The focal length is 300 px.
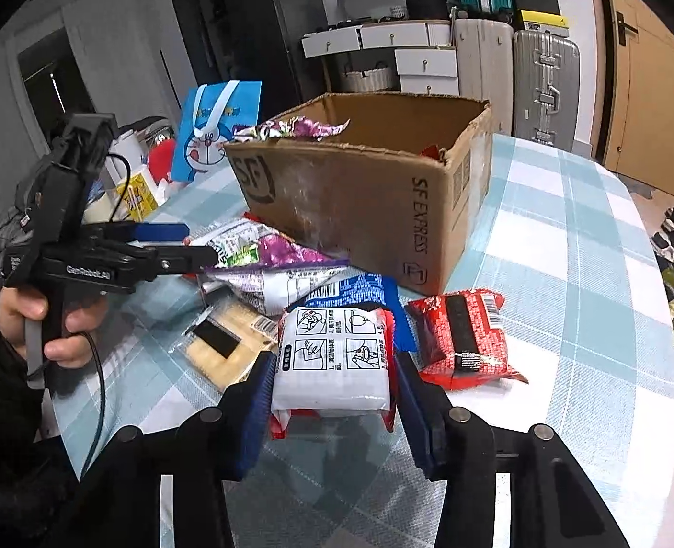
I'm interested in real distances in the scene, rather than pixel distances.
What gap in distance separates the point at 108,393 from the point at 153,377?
64mm

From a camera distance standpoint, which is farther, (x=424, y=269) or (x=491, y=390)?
(x=424, y=269)

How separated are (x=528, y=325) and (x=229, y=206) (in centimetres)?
40.8

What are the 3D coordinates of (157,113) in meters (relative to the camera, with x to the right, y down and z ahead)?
(-2.267, -2.072, 2.825)

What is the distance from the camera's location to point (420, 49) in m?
1.375

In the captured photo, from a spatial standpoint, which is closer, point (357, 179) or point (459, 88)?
point (357, 179)

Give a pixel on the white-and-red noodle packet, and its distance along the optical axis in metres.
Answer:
(332, 363), 0.109 metres

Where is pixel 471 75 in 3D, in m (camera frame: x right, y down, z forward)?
(0.790, -1.176, 1.312)

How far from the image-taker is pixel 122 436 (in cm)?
5.9

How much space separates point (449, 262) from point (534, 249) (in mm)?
123

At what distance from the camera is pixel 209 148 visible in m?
0.665

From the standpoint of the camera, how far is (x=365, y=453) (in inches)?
6.03

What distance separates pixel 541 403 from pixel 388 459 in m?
0.109

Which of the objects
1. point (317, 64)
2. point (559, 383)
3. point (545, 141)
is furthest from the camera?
point (317, 64)

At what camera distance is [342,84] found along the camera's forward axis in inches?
75.94

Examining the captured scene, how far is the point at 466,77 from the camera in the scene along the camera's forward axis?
1340 mm

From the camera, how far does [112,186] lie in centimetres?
86.6

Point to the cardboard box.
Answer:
[368,196]

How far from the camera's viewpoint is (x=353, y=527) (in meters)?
0.120
